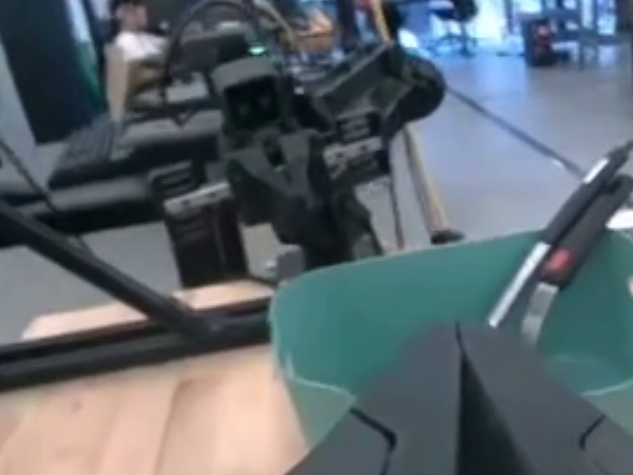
### Given 720 mm, is the spot at column 71, row 231 nearer the camera than that?
A) No B) Yes
A)

### Looking at this photo, what's the depth of the spot at column 558, row 45?
A) 2813 mm B) 10579 mm C) 5455 mm
C)

### distance camera the spot at column 445, row 360
A) 87 mm B) 154 mm
A)

### Pick the nearer of the spot at column 128, row 375 and the spot at column 610, row 450.
A) the spot at column 128, row 375 B) the spot at column 610, row 450
B)

### How do the spot at column 45, row 184 and the spot at column 389, row 386 compare, which is closer to the camera?
A) the spot at column 45, row 184 B) the spot at column 389, row 386
B)

